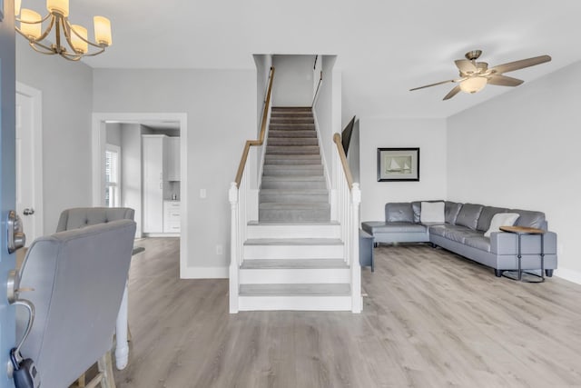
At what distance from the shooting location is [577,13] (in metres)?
2.68

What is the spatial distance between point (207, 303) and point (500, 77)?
12.7 feet

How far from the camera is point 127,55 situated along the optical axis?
358 centimetres

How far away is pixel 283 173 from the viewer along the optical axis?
487 centimetres

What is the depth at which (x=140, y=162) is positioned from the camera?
6961mm

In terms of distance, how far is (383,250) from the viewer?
5.71 metres

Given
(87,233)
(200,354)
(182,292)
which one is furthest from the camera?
(182,292)

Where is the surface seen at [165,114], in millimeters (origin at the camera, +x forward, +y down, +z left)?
(3975, -1003, 1585)

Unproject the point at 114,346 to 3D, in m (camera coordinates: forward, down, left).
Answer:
(2.10, 1.02, 1.18)

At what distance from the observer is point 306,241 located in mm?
3400

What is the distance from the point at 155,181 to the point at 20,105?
13.5 ft

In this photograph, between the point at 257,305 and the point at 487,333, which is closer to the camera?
the point at 487,333

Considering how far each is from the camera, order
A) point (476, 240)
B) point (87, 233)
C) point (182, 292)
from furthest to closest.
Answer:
point (476, 240) → point (182, 292) → point (87, 233)

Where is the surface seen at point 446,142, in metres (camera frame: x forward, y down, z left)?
(6.70, -1.11, -3.33)

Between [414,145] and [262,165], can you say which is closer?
[262,165]

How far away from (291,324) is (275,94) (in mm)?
6204

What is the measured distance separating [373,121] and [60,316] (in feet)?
21.2

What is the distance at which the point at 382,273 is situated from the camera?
4199mm

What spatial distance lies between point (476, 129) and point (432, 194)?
5.15 feet

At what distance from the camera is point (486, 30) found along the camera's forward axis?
9.76 ft

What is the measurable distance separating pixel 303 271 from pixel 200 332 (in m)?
1.08

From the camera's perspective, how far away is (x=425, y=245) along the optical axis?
240 inches

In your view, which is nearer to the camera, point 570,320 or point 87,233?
point 87,233
